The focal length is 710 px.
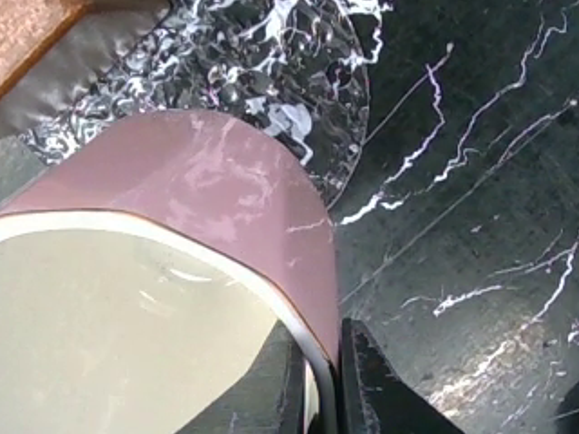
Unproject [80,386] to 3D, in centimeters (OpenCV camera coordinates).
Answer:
(-4.9, 4.0, 16.8)

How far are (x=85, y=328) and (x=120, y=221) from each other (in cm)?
7.7

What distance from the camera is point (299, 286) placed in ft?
0.40

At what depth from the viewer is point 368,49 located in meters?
0.25

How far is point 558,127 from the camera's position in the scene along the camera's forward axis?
0.810ft

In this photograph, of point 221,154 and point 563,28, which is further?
point 563,28

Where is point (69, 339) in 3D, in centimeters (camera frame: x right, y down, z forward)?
(-5.2, 2.9, 17.1)

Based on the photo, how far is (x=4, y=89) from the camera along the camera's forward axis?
0.18 metres

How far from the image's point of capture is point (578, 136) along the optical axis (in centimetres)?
24.7

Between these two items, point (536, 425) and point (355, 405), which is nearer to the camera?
point (355, 405)

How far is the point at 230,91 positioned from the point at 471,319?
0.12m

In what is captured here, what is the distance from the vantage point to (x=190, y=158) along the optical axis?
0.14 m

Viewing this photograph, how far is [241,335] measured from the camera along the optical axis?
190 mm

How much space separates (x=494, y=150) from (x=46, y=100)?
151mm

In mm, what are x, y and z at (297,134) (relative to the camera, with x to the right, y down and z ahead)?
(3, -29, 256)

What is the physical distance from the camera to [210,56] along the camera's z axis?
0.25 metres

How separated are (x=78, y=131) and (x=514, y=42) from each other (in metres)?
0.16

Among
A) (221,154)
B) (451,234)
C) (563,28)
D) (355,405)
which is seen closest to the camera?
(355,405)

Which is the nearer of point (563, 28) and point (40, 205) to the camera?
point (40, 205)

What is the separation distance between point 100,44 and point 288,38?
66mm

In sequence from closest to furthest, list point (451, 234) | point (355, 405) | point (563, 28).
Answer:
1. point (355, 405)
2. point (563, 28)
3. point (451, 234)

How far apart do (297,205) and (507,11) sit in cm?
13.1

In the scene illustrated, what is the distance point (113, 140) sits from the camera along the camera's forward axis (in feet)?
0.51
